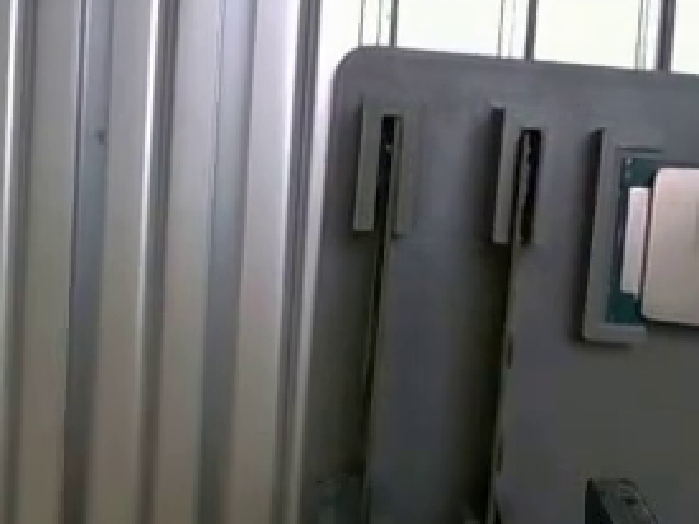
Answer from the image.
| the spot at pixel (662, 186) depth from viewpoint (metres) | 0.26 |
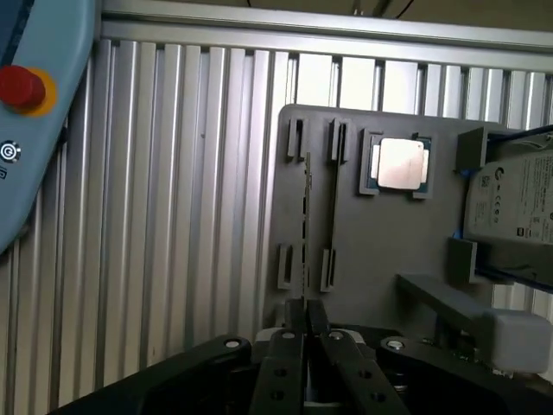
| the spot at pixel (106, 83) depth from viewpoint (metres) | 0.30 |
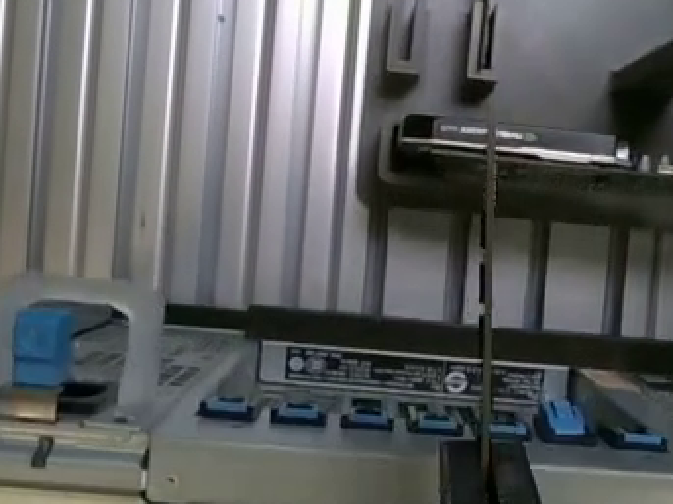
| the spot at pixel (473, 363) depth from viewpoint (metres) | 0.35 |
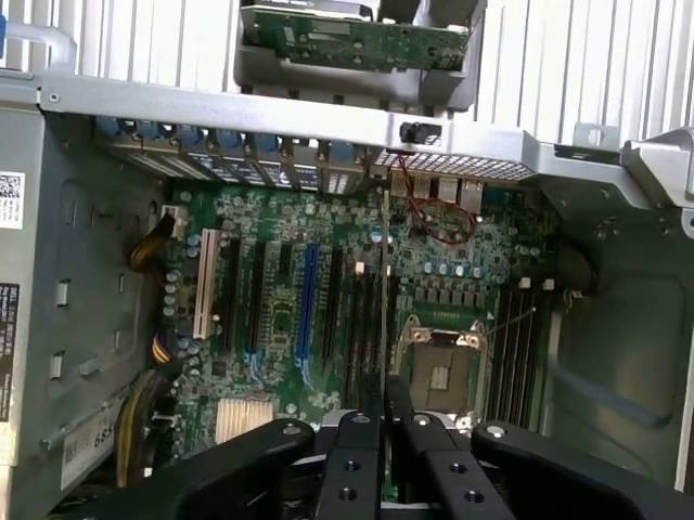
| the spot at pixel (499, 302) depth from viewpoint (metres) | 0.36 |
